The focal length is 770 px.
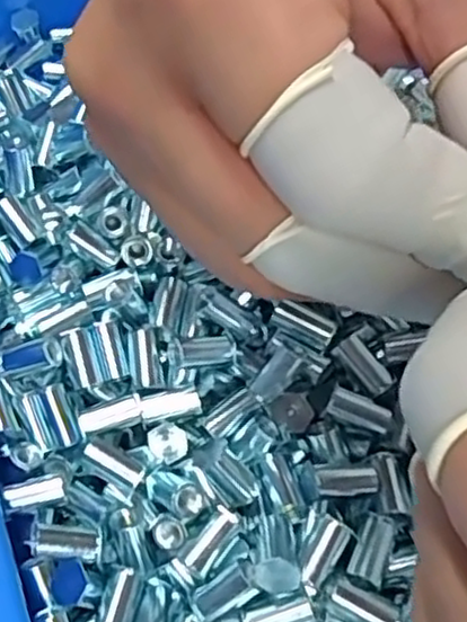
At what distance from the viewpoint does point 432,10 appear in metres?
0.144

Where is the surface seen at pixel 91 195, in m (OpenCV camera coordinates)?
(-0.043, -0.035, 0.224)

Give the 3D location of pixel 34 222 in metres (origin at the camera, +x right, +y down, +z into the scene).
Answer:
(-0.062, -0.027, 0.229)

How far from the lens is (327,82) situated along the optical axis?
0.117 meters

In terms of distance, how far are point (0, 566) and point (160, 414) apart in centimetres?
5.7

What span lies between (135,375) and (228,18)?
0.114 m

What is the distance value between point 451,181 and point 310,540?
0.102 metres

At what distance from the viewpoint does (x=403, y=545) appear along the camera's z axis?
198mm

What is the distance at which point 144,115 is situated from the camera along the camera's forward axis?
137 mm

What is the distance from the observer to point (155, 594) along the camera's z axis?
194 millimetres

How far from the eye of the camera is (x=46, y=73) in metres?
0.268

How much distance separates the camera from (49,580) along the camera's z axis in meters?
0.185

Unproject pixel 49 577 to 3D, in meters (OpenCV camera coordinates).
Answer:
(-0.046, 0.066, 0.186)

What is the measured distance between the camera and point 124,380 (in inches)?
8.25

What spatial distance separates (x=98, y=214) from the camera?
220mm

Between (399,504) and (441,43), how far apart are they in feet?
0.352

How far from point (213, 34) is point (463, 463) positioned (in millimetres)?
72
